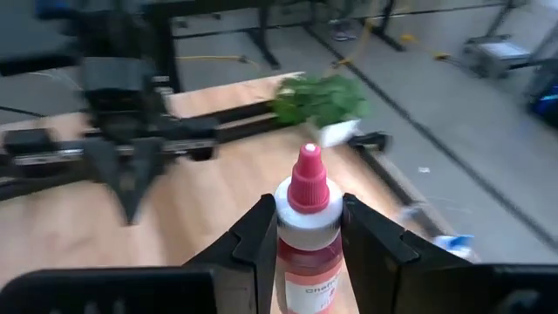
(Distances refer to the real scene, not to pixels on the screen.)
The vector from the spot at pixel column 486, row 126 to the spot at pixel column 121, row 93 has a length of 2.4 meters.
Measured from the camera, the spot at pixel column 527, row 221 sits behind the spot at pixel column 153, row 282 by 1.4 meters.
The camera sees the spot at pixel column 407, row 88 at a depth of 2.3 meters.
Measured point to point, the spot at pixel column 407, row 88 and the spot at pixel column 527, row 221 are 1.2 meters apart.
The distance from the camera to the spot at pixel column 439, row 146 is 1.8 meters.
